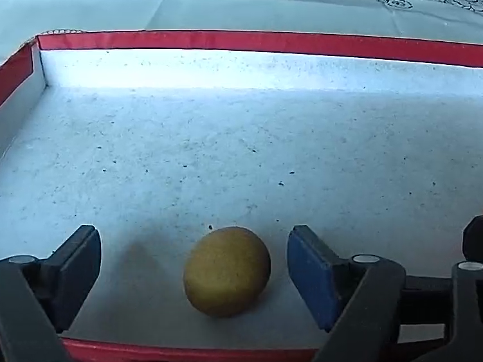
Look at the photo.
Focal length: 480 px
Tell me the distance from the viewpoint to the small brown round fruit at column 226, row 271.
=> 14.7 cm
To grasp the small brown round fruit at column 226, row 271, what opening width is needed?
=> 2.7 cm
